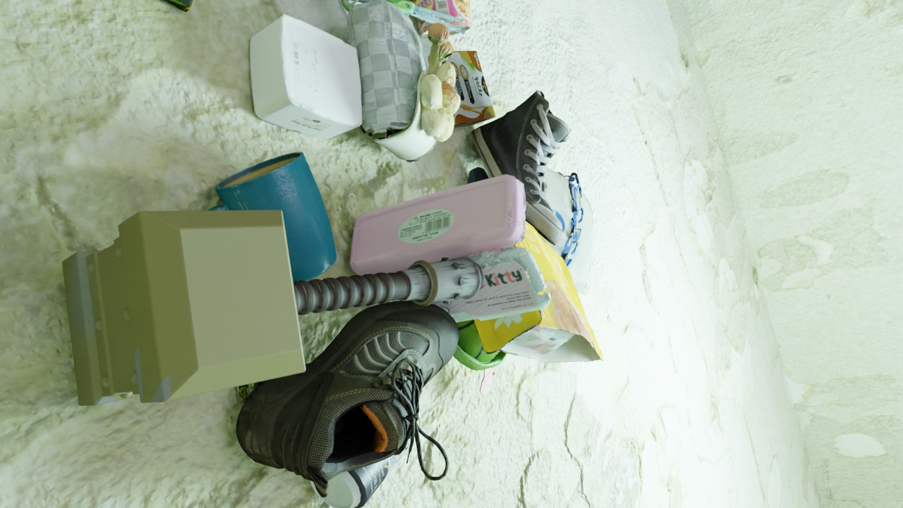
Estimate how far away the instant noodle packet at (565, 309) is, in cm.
78.2
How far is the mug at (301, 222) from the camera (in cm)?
57.8
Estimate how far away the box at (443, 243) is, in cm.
66.2
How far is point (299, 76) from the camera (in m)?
0.628
